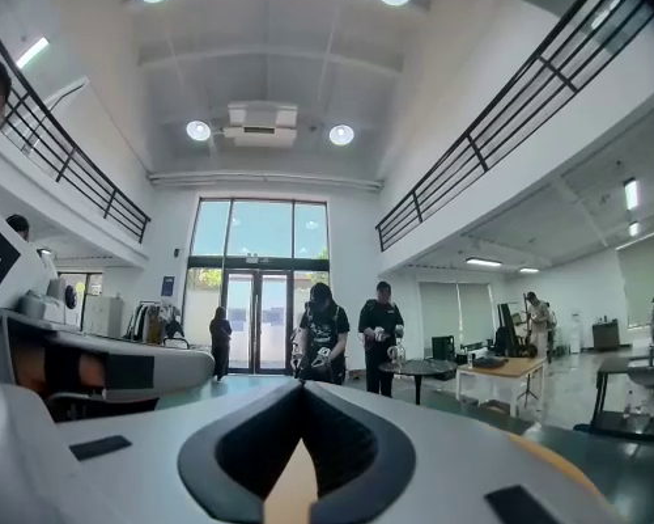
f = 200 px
How far from the camera would you say pixel x=216, y=106 is (m)?
Answer:
2.96 m
How far off is pixel x=492, y=313 from pixel x=220, y=241 (m)?
Answer:
6.94 m
i need the depth for pixel x=255, y=244
In m, please.
Answer:
3.84 m
between pixel x=134, y=225 and pixel x=209, y=159 which is further from camera
Answer:
Pixel x=209, y=159
What's the straight distance from pixel x=255, y=244 over to pixel x=216, y=106 (m)?
Answer:
2.85 m
